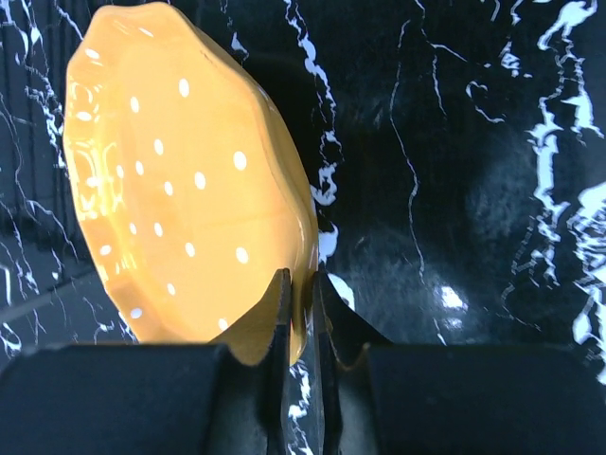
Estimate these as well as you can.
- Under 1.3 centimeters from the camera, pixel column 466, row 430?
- no
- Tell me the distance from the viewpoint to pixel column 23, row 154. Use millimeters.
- about 272 millimeters
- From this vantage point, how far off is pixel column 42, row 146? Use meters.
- about 0.264 meters
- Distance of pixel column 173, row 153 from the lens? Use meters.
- about 0.189 meters
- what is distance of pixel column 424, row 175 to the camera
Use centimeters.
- about 18.8 centimeters
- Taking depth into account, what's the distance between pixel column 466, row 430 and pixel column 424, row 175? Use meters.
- about 0.172 meters
